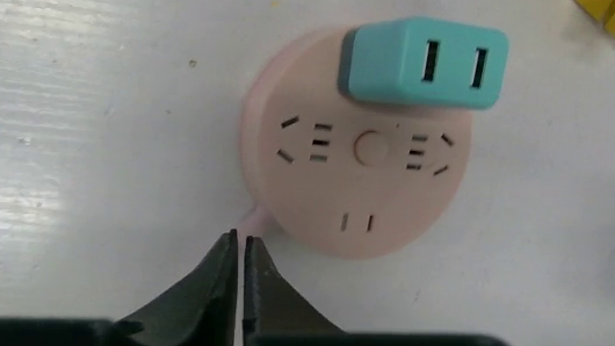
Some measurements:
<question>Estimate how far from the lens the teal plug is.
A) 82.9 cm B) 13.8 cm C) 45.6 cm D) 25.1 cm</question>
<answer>B)</answer>
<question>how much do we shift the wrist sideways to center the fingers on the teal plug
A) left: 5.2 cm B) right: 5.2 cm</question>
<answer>B)</answer>
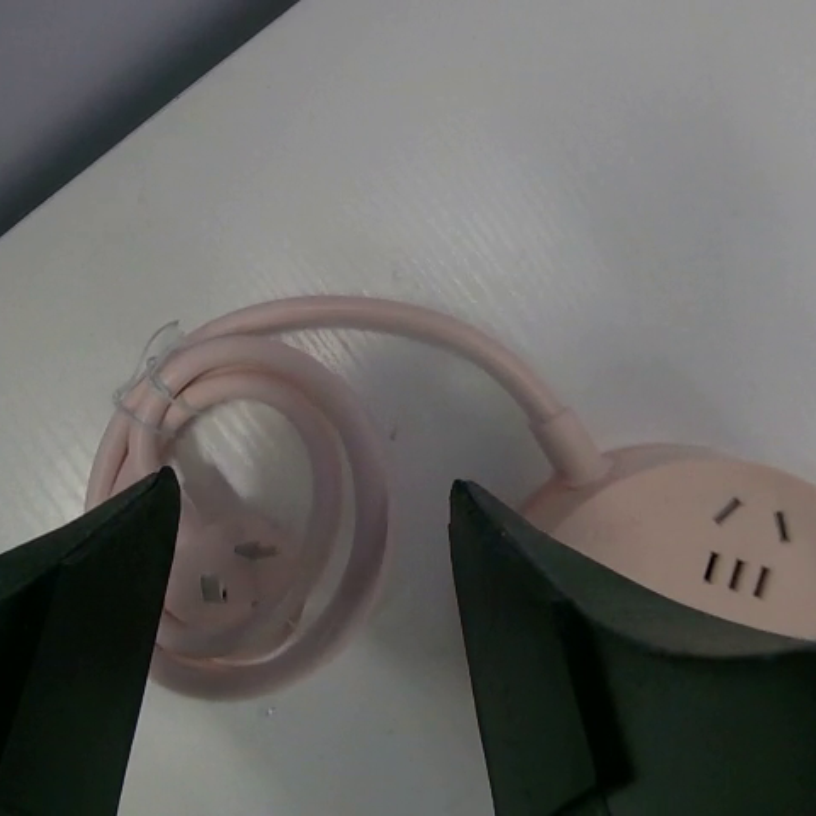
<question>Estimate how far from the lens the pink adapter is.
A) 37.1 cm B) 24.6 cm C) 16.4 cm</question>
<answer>C)</answer>
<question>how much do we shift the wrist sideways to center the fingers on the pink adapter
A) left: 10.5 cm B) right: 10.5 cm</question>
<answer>B)</answer>
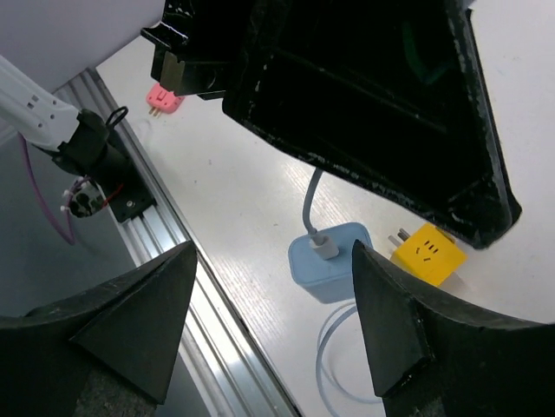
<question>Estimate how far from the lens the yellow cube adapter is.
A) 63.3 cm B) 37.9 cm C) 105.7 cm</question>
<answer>B)</answer>
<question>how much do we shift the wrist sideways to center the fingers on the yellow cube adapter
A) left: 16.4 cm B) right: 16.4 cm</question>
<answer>B)</answer>
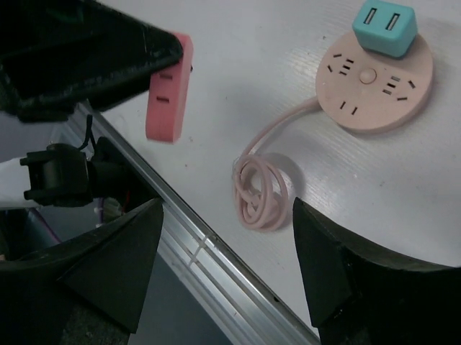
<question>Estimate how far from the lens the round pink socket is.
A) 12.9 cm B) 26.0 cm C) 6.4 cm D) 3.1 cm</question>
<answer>B)</answer>
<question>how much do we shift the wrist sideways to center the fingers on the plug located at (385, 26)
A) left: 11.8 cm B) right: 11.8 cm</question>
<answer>B)</answer>
